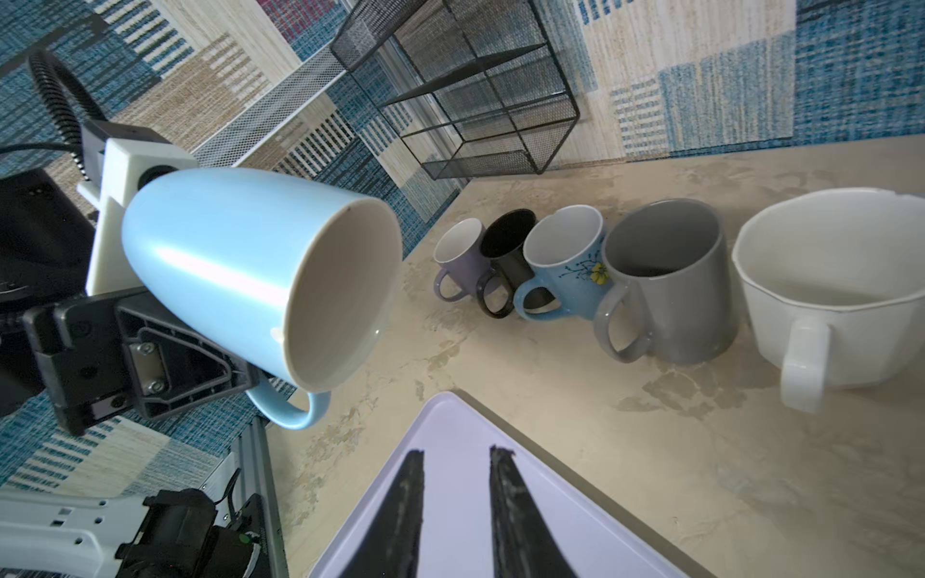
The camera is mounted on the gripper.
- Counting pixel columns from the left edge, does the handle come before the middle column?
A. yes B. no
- A. yes
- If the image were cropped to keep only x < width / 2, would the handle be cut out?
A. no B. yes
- A. no
